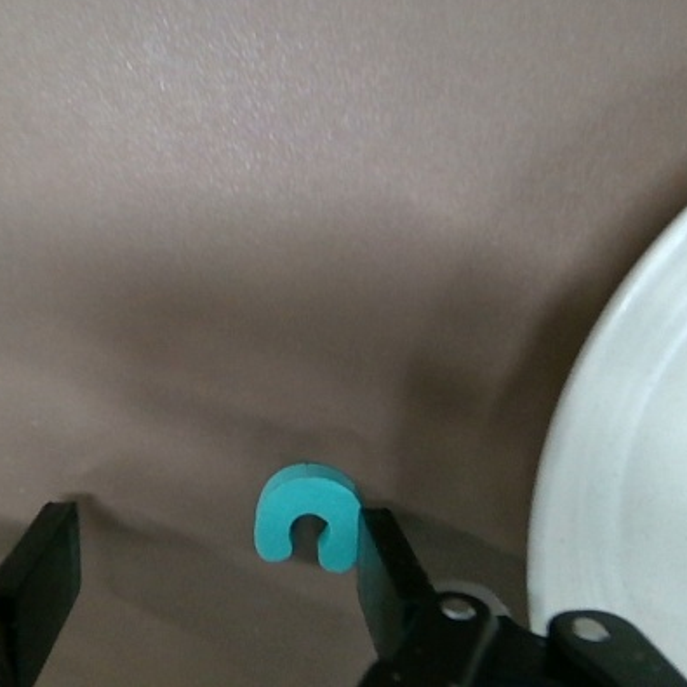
Prompt: Which direction, up or down in its own view, must the hand go to point right at the cream-white plate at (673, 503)?
(a) up (b) down
Response: a

Prompt: Is the cream-white plate on the gripper's right or left side?
(a) left (b) right
Response: b

